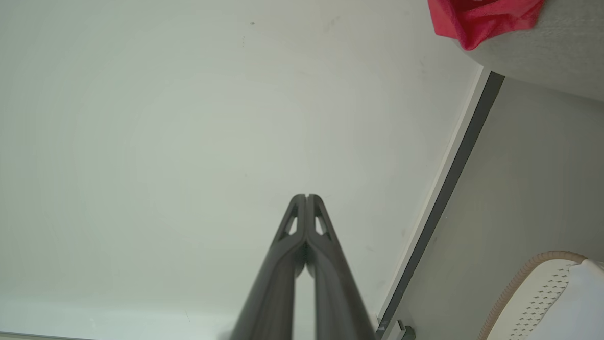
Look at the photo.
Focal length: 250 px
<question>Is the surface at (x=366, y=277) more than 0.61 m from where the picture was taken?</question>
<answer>yes</answer>
